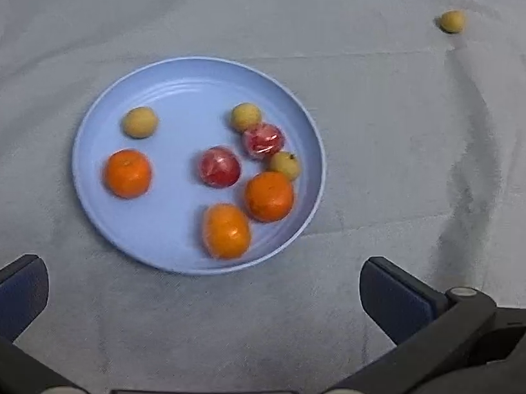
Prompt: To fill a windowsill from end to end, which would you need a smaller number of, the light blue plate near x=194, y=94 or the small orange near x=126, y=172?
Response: the light blue plate

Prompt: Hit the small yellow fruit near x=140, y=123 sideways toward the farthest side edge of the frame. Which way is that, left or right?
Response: right

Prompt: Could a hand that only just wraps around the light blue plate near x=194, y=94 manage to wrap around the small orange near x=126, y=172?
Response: yes

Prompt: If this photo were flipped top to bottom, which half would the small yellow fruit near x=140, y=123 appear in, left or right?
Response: left

